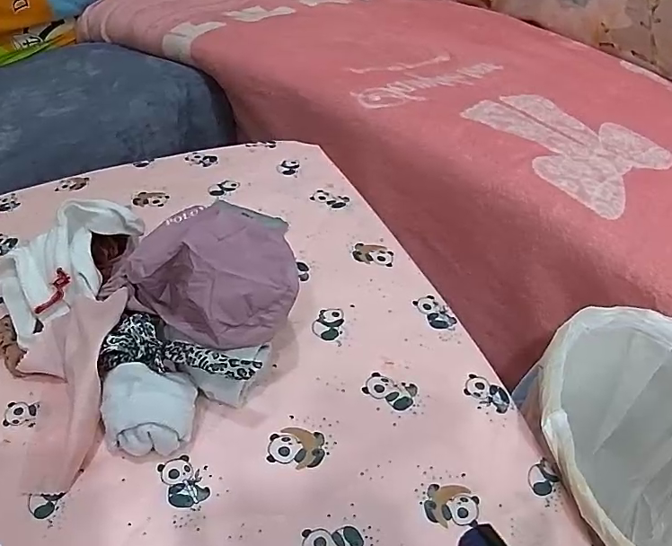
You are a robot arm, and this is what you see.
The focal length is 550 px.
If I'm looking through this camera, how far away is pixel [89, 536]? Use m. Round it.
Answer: 0.26 m.
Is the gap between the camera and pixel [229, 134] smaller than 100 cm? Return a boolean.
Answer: True
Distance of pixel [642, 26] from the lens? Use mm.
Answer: 869 mm.
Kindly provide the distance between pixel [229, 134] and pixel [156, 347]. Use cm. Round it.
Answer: 61 cm.
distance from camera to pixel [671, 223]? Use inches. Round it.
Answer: 20 in.
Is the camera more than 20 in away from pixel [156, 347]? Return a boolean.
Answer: False
